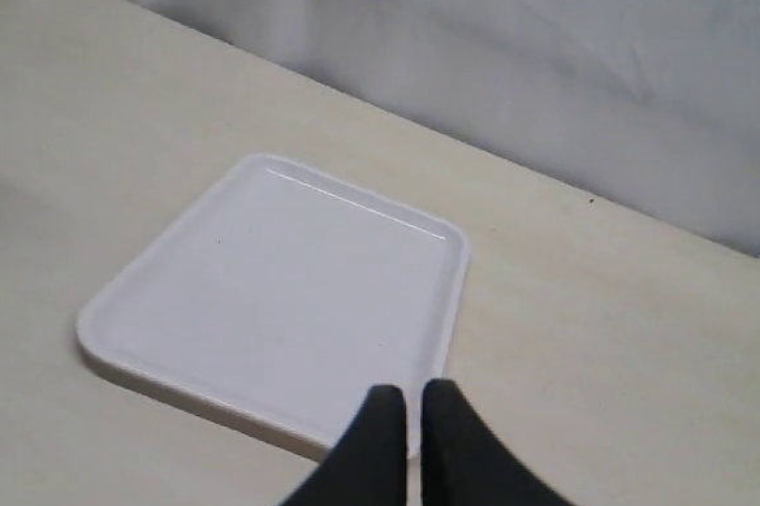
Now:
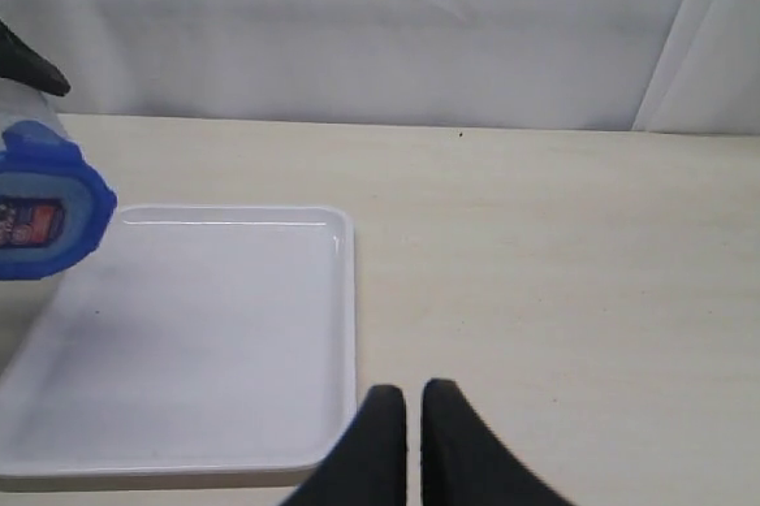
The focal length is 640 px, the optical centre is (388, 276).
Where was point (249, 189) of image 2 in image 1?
[382, 179]
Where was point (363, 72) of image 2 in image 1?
[522, 110]
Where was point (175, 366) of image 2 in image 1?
[274, 316]
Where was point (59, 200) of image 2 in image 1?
moved
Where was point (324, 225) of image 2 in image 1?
[441, 239]
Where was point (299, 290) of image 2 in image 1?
[403, 291]
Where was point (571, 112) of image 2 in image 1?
[708, 220]
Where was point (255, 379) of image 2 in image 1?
[342, 357]
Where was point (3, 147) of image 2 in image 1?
moved
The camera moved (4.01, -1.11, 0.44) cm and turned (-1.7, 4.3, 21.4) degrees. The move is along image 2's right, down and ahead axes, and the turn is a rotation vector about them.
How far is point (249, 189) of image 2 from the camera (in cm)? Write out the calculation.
In image 1: (382, 179)
Lens distortion: small
With the camera's turn undone = (382, 179) rotated by (1.7, -4.3, -21.4) degrees = (296, 177)
Shift in x = 296 - 249 = 47 px
Pixels from centre = 296 - 388 = -92 px
Depth = (focal length * move right - pixels from centre * move ahead) / shift = (640 * 4.01 - (-92) * 0.44) / 47 = (2566.4 - (-40.48)) / 47 = 2606.88 / 47 = 55.5 cm
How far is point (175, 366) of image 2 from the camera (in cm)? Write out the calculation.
In image 1: (274, 316)
Lens distortion: small
With the camera's turn undone = (274, 316) rotated by (1.7, -4.3, -21.4) degrees = (245, 346)
Shift in x = 245 - 175 = 70 px
Pixels from centre = 245 - 388 = -143 px
Depth = (focal length * move right - pixels from centre * move ahead) / shift = (640 * 4.01 - (-143) * 0.44) / 70 = (2566.4 - (-62.92)) / 70 = 2629.32 / 70 = 37.6 cm
